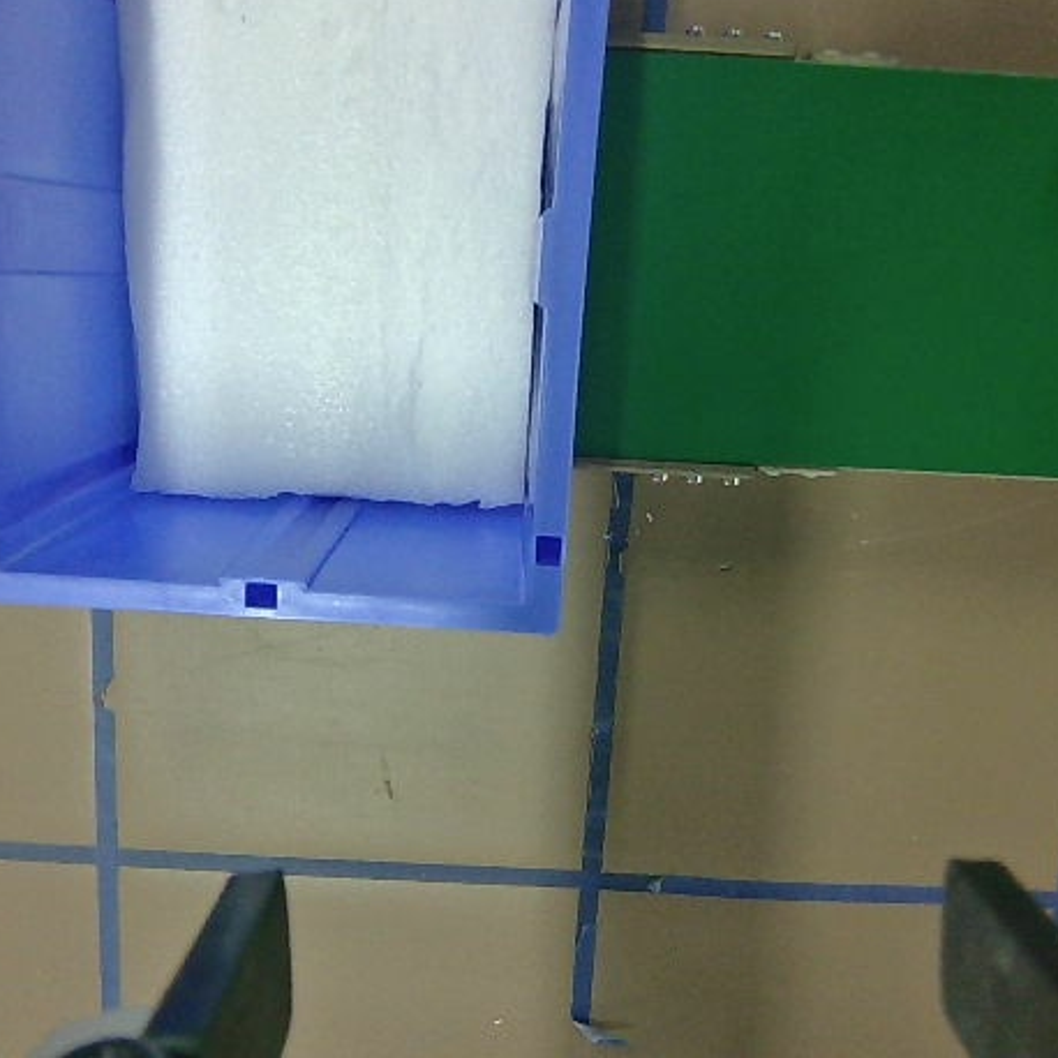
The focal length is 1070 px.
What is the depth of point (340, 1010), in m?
0.552
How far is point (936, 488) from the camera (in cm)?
49.3
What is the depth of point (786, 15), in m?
0.449
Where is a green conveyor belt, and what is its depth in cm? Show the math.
Position in the image: (858, 266)
Edges: (916, 468), (931, 73)
Size in pixels = sqrt((931 - 916)^2 + (468 - 73)^2) = 395 px
Actual size ≈ 14.5 cm
Depth = focal length * actual size / size in pixels = 1070 * 14.5 / 395 = 39.3 cm
